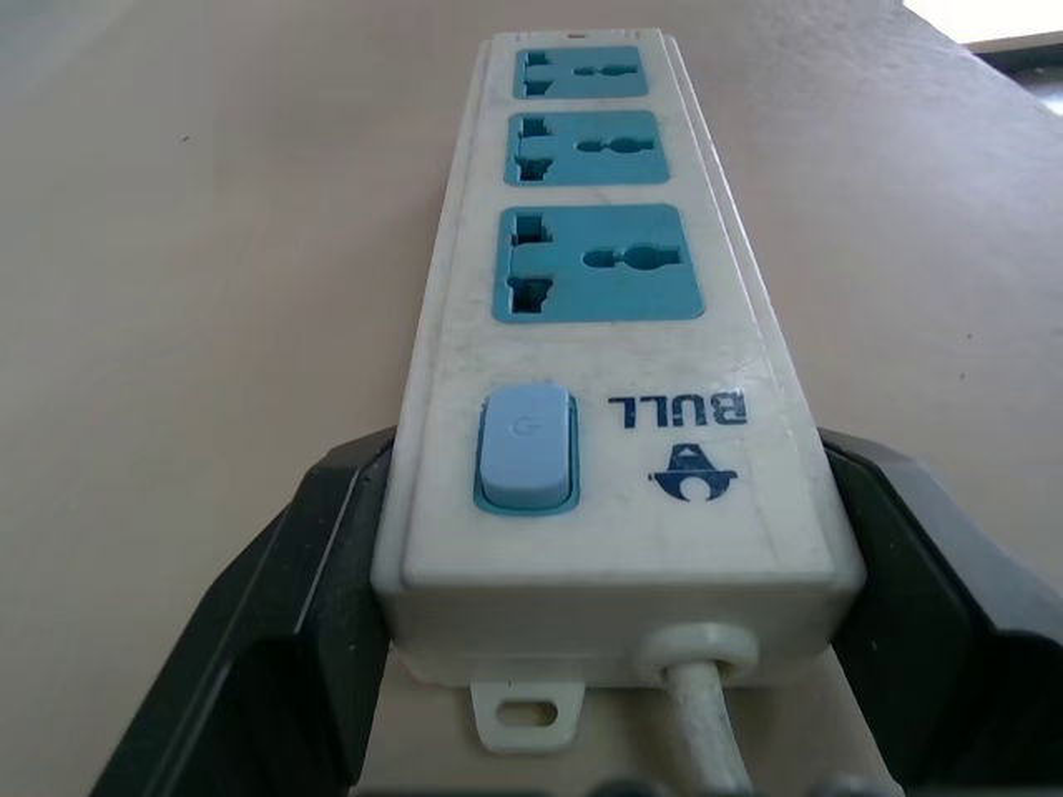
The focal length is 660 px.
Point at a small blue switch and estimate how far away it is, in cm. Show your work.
Location: (527, 447)
Opposite edges: (479, 447), (575, 447)
Span in the image = 575 - 479 = 96 px
Actual span ≈ 1.2 cm
Depth = focal length · actual span / span in the image = 660 · 1.2 / 96 = 8.2 cm
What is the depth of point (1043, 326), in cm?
14.4
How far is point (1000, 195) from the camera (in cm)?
18.0
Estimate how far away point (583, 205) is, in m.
0.125
